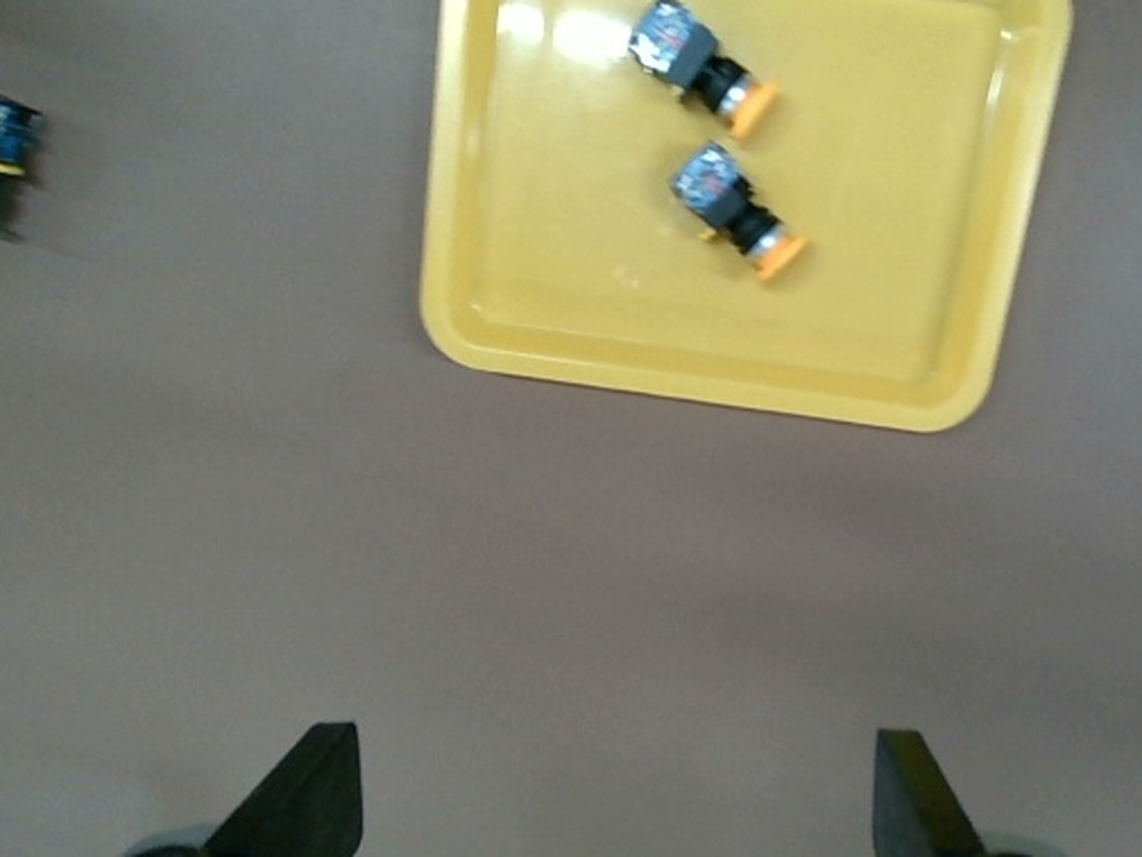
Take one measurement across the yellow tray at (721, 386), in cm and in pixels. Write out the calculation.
Real span ≈ 33.5 cm
Edges: (434, 111), (1033, 196)
Span in the image = √((1033 − 434)² + (196 − 111)²) = 605 px
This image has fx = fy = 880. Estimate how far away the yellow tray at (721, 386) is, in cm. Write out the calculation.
Distance from the camera = focal length × real span / span in the image = 880 × 33.5 / 605 = 48.7 cm
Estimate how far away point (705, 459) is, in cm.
54.7
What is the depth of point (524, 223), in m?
0.51
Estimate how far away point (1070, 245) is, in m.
0.51
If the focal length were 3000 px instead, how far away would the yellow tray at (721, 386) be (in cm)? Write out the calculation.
Distance from the camera = focal length × real span / span in the image = 3000 × 33.5 / 605 = 166.1 cm
